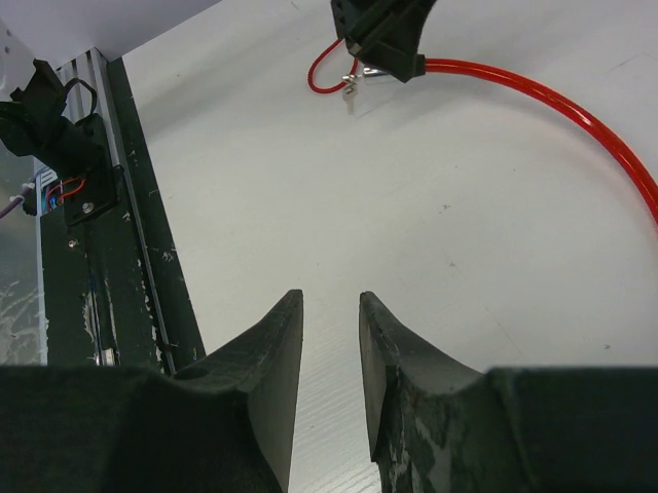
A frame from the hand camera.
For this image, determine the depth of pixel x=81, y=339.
16.3 inches.
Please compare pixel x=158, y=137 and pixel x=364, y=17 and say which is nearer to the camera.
Pixel x=364, y=17.
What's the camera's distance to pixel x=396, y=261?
14.5 inches.
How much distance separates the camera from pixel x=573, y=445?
1.2 inches.
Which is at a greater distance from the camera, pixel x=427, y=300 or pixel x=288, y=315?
Pixel x=427, y=300.
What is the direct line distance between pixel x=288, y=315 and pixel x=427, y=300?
9.9 inches.
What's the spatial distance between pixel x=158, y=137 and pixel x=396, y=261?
15.0 inches.
